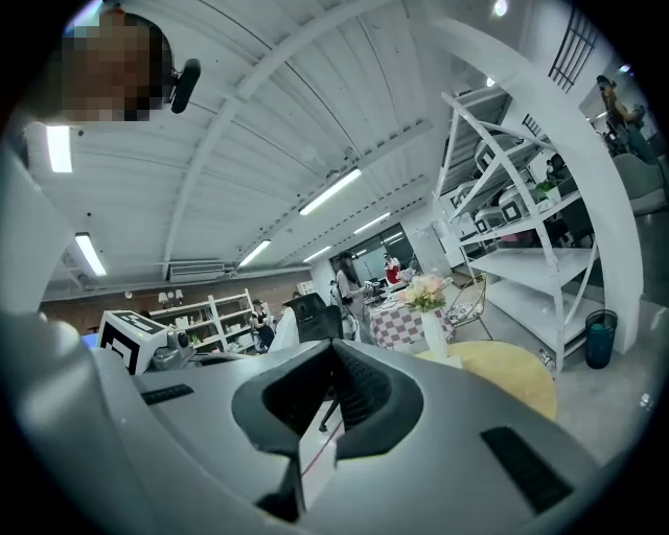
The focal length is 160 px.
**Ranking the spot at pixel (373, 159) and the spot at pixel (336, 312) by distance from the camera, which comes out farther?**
spot at pixel (373, 159)

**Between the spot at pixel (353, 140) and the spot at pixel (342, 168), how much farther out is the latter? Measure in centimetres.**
51

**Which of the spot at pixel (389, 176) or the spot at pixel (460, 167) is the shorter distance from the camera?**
spot at pixel (460, 167)

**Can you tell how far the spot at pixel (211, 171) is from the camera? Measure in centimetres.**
148

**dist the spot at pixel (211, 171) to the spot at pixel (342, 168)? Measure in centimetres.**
195

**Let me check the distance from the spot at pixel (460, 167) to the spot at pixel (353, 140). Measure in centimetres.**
146

